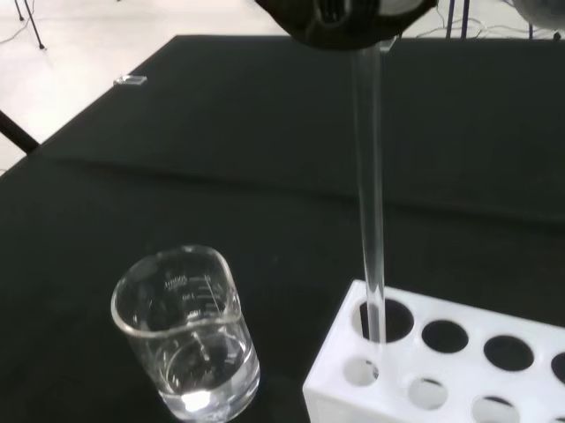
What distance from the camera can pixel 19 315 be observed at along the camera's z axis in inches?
17.31

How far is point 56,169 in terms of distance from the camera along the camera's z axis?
0.605 metres

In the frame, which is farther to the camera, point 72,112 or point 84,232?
point 72,112

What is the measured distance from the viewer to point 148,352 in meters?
0.293

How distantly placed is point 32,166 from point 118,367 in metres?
0.331

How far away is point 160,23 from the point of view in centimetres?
300.5

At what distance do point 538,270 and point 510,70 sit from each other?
0.309 m

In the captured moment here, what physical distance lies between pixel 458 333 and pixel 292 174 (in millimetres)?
290

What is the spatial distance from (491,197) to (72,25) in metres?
3.258

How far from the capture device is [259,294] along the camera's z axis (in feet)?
1.365

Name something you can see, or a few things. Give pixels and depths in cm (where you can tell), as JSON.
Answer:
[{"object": "white test tube rack", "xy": [440, 371], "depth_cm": 24.6}, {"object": "clear glass rod", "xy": [371, 193]}, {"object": "small glass beaker", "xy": [187, 331]}]

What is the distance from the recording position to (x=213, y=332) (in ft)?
0.975

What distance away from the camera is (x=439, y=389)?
0.246 metres

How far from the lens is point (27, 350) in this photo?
410 mm

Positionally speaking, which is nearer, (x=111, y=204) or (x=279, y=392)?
(x=279, y=392)

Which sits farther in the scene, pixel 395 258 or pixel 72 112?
pixel 72 112

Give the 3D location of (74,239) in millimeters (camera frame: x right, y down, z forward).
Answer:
(-195, 25, 504)

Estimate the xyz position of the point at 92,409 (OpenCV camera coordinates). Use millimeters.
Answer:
(-128, 132, 362)
